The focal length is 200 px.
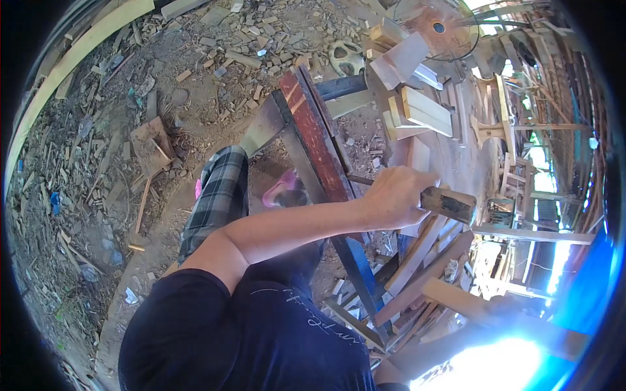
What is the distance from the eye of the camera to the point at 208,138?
0.88m

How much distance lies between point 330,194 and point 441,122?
0.46 meters

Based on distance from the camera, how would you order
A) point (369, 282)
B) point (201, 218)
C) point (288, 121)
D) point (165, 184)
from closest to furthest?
1. point (288, 121)
2. point (201, 218)
3. point (369, 282)
4. point (165, 184)

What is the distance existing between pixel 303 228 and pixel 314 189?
190 millimetres

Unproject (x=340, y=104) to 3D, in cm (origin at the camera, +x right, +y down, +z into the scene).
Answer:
(12.5, -42.5, 85.9)

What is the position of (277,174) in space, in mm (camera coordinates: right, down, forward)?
(-187, -114, 1027)

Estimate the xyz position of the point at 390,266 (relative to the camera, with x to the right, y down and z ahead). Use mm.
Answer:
(238, 215, 558)

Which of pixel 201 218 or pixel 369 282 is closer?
pixel 201 218

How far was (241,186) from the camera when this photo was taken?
21.21 inches

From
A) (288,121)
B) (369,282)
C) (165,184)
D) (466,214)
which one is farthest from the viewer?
(165,184)

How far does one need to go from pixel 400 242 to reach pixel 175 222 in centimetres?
95.0

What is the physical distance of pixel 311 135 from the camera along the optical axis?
0.35m

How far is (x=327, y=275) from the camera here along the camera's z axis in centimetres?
120.9

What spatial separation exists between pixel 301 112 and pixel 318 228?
211 mm

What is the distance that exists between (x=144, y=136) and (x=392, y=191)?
1067 mm

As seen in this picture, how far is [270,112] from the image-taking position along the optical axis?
1.278ft

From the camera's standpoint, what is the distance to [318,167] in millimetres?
386

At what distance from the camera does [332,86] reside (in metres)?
0.41

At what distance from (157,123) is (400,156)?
41.27 inches

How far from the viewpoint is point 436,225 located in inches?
23.28

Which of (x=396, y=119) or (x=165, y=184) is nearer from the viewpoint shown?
(x=396, y=119)

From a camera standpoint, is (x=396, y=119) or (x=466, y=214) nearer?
(x=466, y=214)

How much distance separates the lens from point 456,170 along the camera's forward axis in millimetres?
2024
